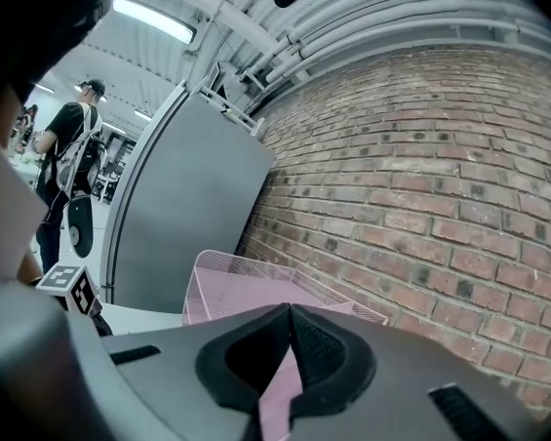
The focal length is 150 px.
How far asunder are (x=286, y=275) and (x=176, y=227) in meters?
0.46

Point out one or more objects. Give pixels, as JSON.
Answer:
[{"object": "person", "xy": [69, 167]}, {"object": "brick wall", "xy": [445, 177]}, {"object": "pink mesh desk organizer", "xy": [241, 284]}]

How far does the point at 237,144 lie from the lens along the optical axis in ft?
2.00

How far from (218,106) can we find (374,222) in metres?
1.34

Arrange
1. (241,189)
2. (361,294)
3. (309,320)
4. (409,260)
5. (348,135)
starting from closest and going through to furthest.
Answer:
1. (309,320)
2. (409,260)
3. (361,294)
4. (348,135)
5. (241,189)

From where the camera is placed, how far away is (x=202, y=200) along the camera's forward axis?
1.877 feet

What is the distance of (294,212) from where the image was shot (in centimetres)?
59.5

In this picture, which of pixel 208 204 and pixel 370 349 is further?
pixel 208 204

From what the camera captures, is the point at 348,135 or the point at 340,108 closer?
the point at 348,135

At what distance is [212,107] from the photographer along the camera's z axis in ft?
1.67

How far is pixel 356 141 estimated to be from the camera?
1.564 ft

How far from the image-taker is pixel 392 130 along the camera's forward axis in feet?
1.23

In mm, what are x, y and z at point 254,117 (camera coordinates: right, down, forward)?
(-328, -1466, 1884)

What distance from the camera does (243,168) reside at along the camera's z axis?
2.139 ft

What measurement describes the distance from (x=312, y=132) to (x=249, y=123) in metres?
0.73

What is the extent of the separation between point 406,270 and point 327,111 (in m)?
0.84

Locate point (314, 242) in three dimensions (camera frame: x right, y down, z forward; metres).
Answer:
(0.129, 0.072, 0.469)

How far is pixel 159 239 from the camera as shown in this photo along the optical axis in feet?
1.61
